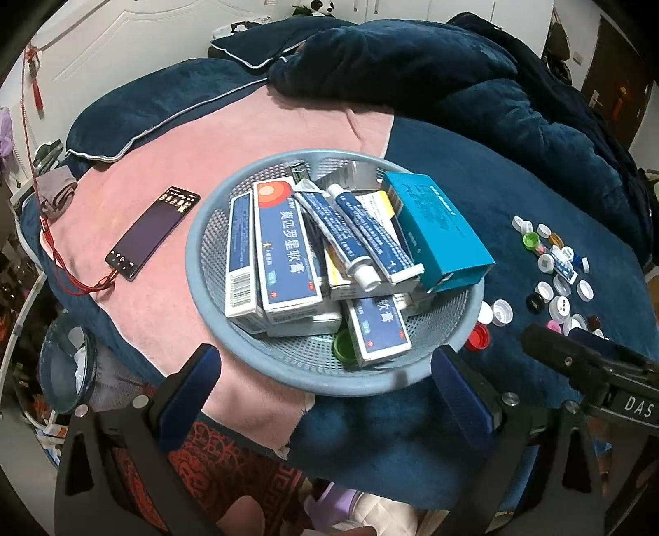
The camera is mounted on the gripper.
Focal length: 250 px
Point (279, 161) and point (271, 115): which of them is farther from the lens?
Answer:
point (271, 115)
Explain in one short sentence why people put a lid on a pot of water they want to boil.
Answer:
A lid traps heat so the water boils faster.
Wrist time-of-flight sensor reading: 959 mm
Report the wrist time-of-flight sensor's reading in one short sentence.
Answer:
The wrist time-of-flight sensor reads 959 mm.
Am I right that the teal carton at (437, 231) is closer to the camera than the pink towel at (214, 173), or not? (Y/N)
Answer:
Y
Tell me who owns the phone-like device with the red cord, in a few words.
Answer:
Can't tell from the photo.
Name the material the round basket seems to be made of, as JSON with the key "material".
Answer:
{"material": "plastic"}
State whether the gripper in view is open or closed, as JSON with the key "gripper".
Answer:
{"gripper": "open"}
